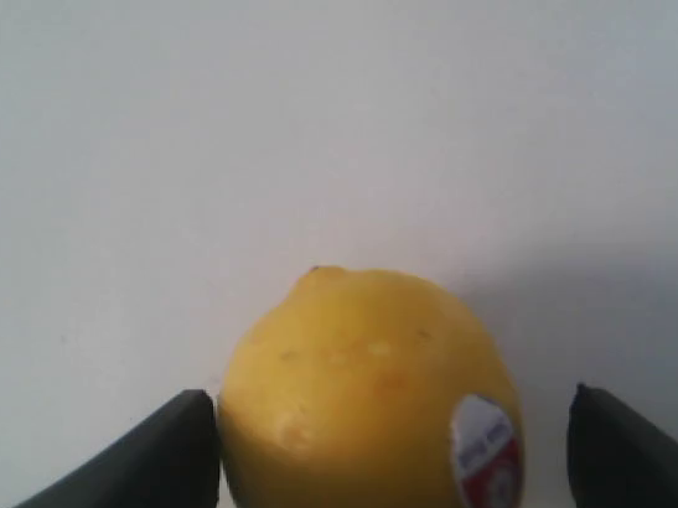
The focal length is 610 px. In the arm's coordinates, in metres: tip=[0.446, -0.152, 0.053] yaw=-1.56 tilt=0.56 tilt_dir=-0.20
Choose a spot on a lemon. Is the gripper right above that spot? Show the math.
Lemon: at (363, 433)
Going straight down, the gripper lands at: (395, 432)
Offset right in the image ~ -0.009 m
Offset up in the image ~ 0.002 m
Image right, in the arm's axes = (cos(yaw), sin(yaw)) = (cos(-1.56), sin(-1.56)) = (0.011, -1.000)
Image up, in the arm's axes = (-sin(yaw), cos(yaw)) = (1.000, 0.011)
Move = offset right * image right + offset up * image up = -0.009 * (0.011, -1.000) + 0.002 * (1.000, 0.011) = (0.002, 0.009) m
Target = tip + move = (0.446, -0.152) + (0.002, 0.009) = (0.448, -0.143) m
Length of the move = sqrt(0.002**2 + 0.009**2) = 0.009 m
Lined up (within 0.02 m)? 0.009 < 0.02, so yes
